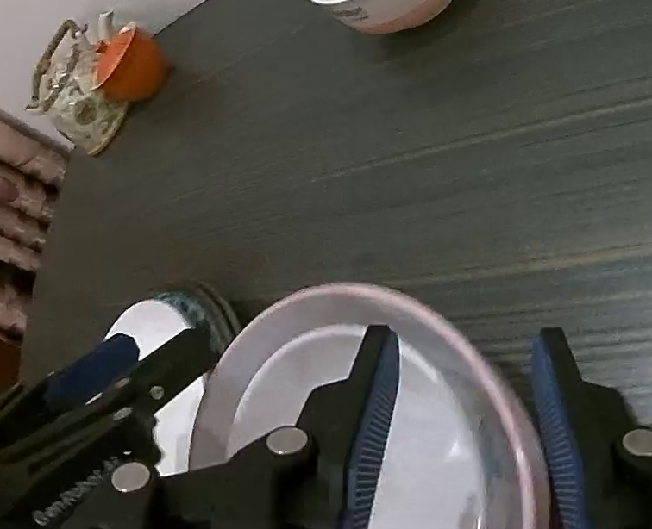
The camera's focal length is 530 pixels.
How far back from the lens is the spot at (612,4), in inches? 8.9 inches
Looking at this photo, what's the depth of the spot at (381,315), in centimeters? 16.1 centimeters
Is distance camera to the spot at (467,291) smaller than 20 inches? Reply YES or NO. YES
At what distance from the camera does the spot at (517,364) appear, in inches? 8.3 inches
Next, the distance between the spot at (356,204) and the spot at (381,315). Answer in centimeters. 14.7 centimeters
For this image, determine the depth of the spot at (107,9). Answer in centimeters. 62.1 centimeters
